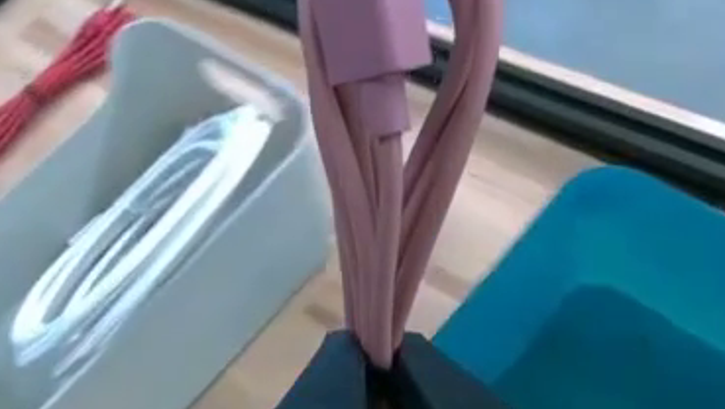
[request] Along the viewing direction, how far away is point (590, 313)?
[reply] 26.5 cm.
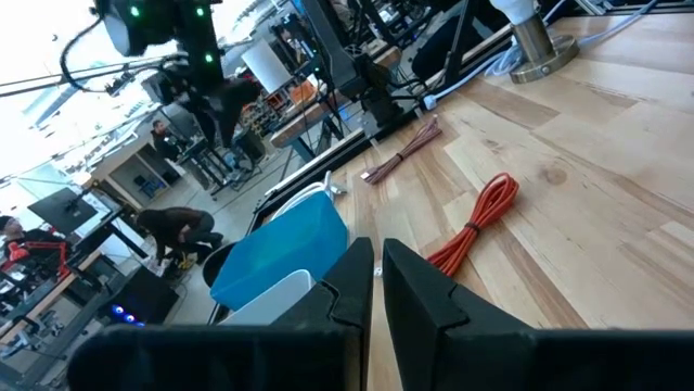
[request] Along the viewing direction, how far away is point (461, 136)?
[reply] 53.5 cm.
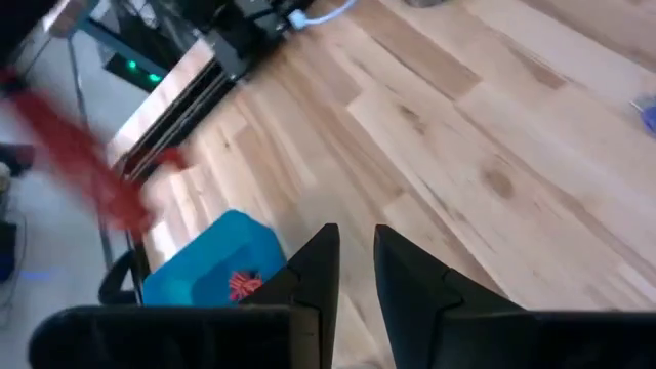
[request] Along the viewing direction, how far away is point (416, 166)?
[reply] 37.6 cm.
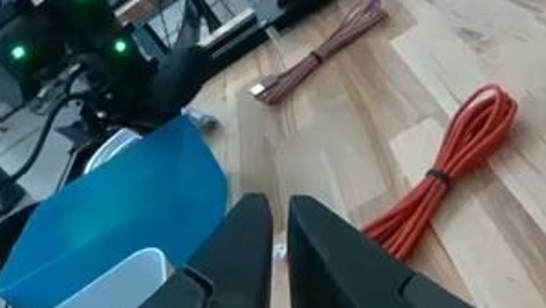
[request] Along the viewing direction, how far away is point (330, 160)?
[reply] 46.0 cm.
